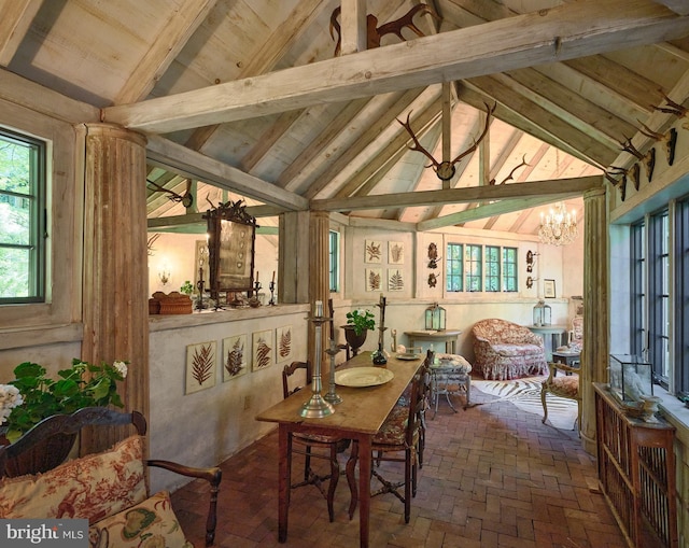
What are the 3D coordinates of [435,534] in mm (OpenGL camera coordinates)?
(626, -1792, -2584)

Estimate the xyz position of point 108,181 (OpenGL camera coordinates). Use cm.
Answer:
(-156, 61, -247)

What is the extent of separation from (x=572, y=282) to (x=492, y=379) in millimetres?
3736

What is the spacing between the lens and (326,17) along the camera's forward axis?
133 inches

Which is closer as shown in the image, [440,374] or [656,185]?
[656,185]

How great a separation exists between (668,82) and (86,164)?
390cm

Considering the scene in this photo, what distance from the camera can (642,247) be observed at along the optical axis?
3.65 metres

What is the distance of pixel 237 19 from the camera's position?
289 cm

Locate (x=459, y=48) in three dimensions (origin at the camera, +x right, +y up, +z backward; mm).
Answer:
(559, 1098, -1833)

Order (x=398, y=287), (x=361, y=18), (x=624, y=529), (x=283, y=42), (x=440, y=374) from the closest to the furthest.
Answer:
1. (x=361, y=18)
2. (x=624, y=529)
3. (x=283, y=42)
4. (x=440, y=374)
5. (x=398, y=287)

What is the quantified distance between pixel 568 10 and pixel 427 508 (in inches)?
127

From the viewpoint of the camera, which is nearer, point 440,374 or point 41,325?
point 41,325

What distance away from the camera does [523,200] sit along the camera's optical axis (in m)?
5.70

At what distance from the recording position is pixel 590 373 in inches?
154

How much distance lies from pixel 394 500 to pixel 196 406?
6.16 ft

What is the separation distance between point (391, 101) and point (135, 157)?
11.2ft

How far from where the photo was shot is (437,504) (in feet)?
9.64

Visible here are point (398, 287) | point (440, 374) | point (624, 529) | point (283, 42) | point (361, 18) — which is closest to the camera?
point (361, 18)

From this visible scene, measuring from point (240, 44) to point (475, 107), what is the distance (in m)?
3.36

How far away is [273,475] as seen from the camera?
3.37 meters

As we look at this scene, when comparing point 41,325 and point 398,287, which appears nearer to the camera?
point 41,325

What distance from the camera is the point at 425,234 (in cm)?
781

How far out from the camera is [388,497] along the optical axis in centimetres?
304
